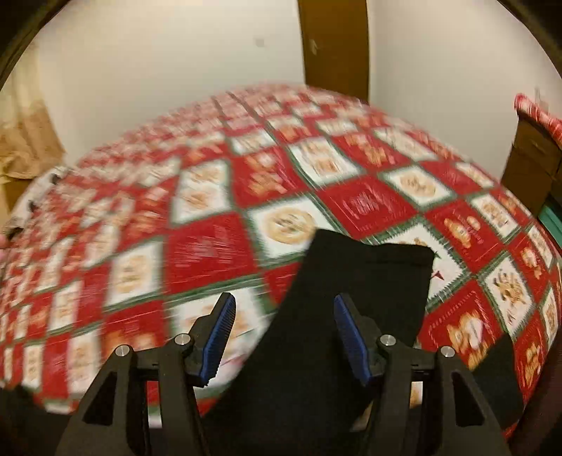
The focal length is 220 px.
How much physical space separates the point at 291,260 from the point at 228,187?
0.494ft

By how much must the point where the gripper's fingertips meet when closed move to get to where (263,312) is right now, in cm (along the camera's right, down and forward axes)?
(-1.6, 1.8, 3.0)

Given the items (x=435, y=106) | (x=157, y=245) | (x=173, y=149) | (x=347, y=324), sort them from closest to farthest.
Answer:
1. (x=347, y=324)
2. (x=157, y=245)
3. (x=173, y=149)
4. (x=435, y=106)

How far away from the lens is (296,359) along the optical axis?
122 millimetres

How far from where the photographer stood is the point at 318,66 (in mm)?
1713

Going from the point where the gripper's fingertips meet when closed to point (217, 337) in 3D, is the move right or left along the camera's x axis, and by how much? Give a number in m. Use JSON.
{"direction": "left", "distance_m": 0.030}

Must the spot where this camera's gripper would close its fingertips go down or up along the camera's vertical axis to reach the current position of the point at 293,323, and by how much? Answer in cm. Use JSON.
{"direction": "down", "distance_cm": 2.2}

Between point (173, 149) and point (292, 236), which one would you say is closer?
point (292, 236)

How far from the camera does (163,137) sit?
1.839ft

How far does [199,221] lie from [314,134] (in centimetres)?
28.3

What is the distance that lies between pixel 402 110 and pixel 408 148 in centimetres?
219.2

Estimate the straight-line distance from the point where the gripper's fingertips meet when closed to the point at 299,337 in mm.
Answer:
30

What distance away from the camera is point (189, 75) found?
4.583 feet

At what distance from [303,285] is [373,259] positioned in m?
0.067

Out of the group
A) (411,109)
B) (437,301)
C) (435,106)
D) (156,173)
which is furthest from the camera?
(411,109)

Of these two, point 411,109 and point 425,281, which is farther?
point 411,109

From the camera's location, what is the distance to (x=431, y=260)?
0.561 feet

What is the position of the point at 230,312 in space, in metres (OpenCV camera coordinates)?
(-0.028, 0.038, 0.109)

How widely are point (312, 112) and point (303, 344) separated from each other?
1.796 ft

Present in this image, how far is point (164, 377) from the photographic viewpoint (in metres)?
0.052

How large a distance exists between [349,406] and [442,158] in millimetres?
408

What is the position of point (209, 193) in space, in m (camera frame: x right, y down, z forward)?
(-0.100, -0.065, 0.278)

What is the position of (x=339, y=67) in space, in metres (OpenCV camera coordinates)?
(0.633, -1.940, 1.763)

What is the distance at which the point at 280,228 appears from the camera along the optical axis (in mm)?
220

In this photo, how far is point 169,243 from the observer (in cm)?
22.1

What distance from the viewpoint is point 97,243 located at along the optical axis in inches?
10.08

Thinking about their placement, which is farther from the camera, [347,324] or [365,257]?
[365,257]
